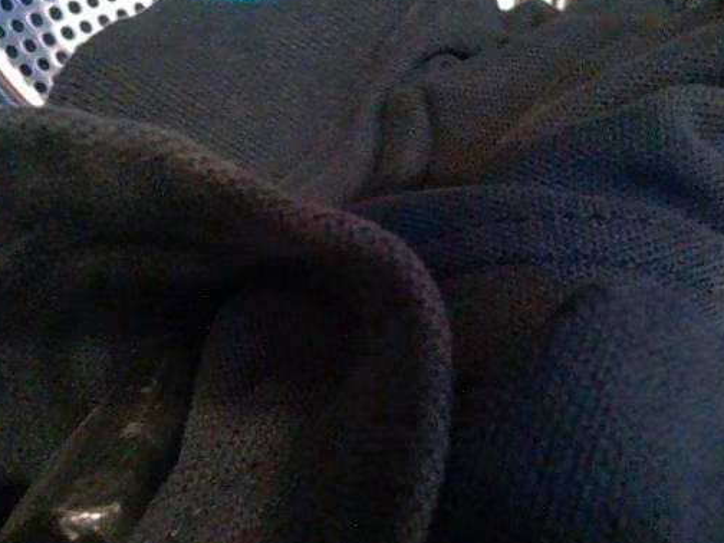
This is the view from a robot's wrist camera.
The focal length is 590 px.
Who's farther from the camera here, the spot at (252,461) or the spot at (302,25)? Answer in a sentence.
Answer:
Looking at the spot at (252,461) and the spot at (302,25), the one further back is the spot at (302,25).
Depth of the spot at (300,359) from the viewer in centimetres? Answer in a sentence.
Answer:
Relative to the camera, the spot at (300,359) sits at a depth of 6.7 centimetres.
Quick one: depth of the spot at (625,161) in centimetres? Answer in a sentence.
Answer:
Measured from the camera, the spot at (625,161) is 6.4 centimetres away.
